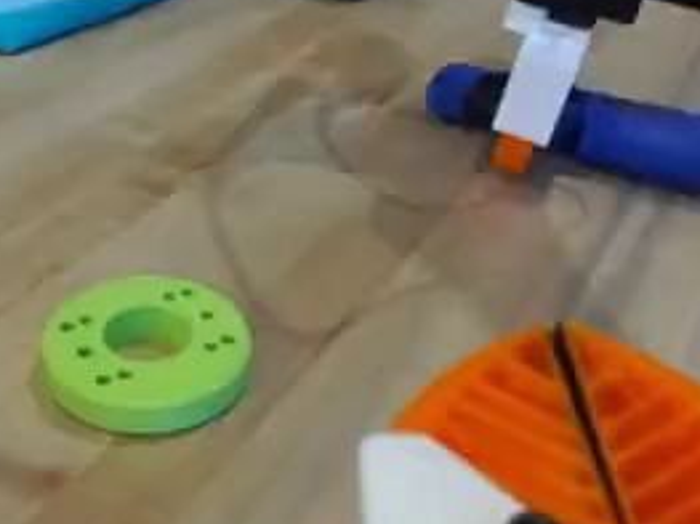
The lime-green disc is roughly 3.4 in across.
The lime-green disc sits 17.1 in from the camera.
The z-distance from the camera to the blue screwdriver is 22.4 in.
